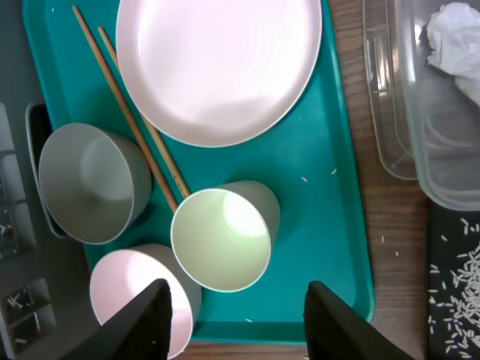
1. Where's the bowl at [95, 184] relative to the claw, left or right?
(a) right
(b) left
b
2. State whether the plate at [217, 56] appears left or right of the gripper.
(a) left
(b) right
a
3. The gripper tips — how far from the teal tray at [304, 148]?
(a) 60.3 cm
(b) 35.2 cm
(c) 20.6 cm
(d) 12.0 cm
c
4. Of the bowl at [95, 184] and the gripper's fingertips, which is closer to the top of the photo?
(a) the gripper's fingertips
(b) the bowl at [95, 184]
b
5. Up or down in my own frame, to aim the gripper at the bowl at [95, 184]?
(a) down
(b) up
a
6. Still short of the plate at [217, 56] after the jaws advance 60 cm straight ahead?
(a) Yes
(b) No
b
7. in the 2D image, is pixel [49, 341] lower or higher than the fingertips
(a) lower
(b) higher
a
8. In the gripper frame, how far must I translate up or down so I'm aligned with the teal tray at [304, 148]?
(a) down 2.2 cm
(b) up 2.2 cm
a
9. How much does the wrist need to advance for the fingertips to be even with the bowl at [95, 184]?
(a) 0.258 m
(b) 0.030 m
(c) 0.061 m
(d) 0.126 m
a
